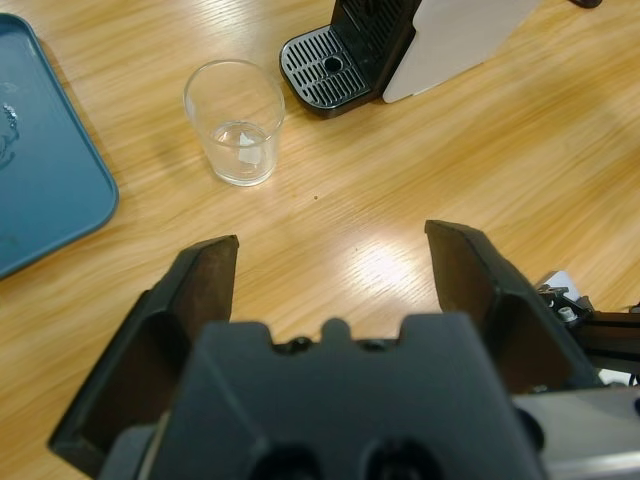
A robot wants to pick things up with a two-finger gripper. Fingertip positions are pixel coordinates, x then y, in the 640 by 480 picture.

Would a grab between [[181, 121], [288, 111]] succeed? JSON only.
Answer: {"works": true}

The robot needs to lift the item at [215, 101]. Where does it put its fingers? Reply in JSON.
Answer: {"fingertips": [[179, 117], [290, 114]]}

